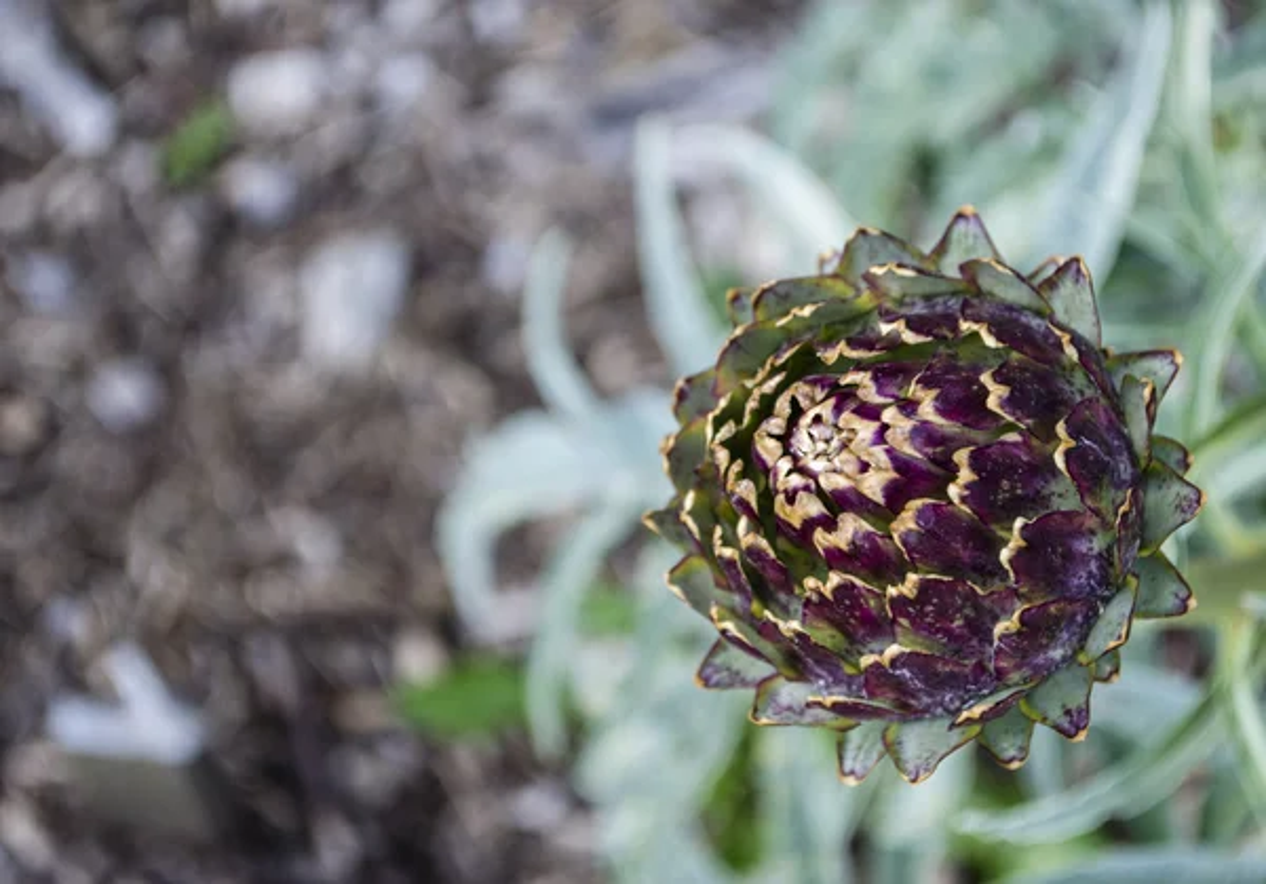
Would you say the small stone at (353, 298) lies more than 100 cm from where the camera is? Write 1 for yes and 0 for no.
0
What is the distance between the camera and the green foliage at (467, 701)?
73.9 cm
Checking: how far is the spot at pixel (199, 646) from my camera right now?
81.5 cm
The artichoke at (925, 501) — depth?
38.5 cm
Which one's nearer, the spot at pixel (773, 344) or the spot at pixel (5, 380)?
The spot at pixel (773, 344)
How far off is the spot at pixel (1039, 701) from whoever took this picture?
38.8 cm
